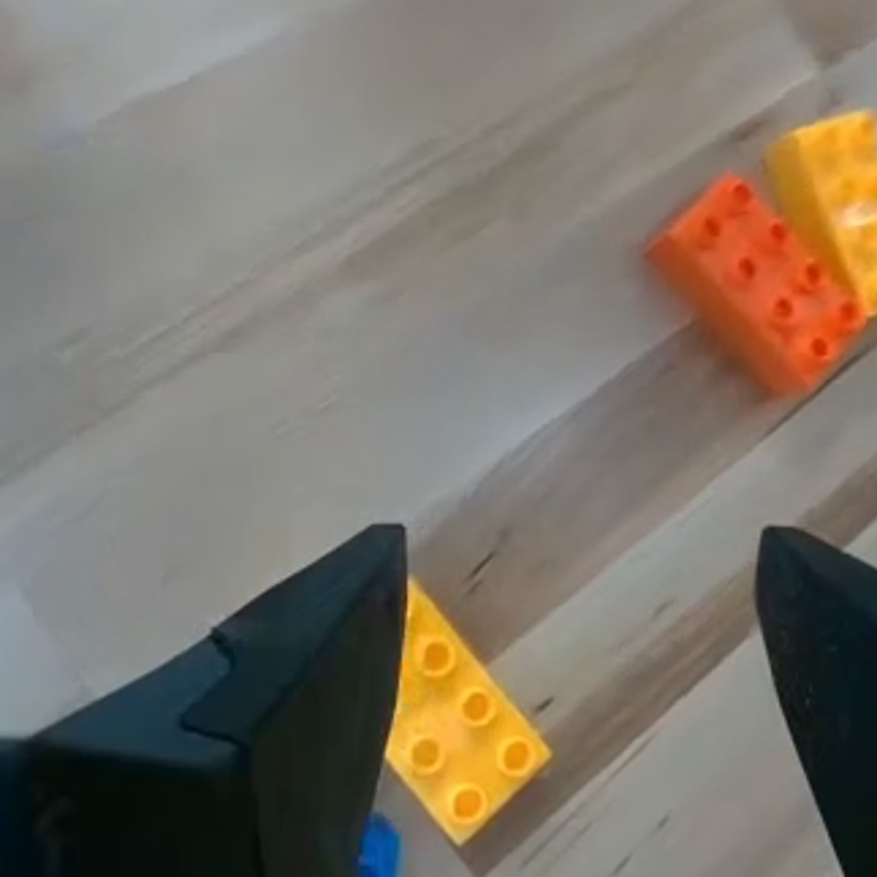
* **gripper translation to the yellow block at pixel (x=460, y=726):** Left by 2.4 centimetres; down by 8.9 centimetres; forward by 7.9 centimetres
